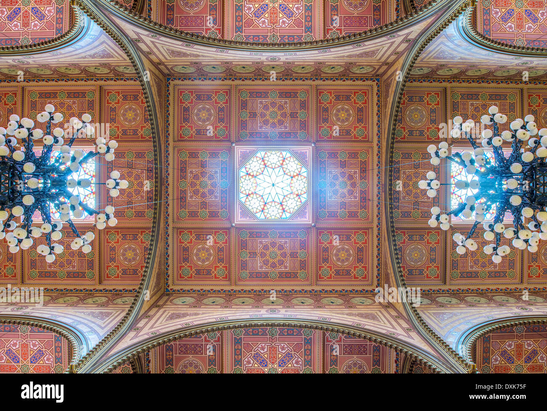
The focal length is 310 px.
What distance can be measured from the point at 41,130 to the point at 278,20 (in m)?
6.47

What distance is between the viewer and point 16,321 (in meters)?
7.32

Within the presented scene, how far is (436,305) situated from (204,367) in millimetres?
6587

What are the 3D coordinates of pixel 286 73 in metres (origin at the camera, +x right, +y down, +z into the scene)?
(0.37, -3.81, 8.98)

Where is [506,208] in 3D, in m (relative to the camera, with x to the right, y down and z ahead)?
(4.06, 0.05, 5.43)

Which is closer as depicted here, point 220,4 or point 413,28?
point 413,28

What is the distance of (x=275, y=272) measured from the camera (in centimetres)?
952

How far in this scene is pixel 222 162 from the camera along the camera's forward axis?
31.3 feet

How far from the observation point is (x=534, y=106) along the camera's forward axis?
9.25 metres

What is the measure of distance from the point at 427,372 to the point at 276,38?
957 cm

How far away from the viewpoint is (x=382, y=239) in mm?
9320

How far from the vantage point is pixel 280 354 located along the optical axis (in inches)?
340

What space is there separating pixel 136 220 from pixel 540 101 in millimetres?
12617

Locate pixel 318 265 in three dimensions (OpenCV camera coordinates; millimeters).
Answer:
(1367, 1836, 9500)

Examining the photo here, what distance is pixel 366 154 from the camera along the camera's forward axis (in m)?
9.45

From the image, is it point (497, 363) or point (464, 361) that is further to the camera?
point (497, 363)

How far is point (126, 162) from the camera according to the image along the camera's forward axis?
371 inches

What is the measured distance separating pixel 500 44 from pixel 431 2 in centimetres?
238

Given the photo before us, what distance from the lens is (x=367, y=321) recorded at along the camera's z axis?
7.51 metres

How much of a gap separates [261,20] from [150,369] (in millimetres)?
9970

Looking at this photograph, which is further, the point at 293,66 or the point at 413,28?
the point at 293,66
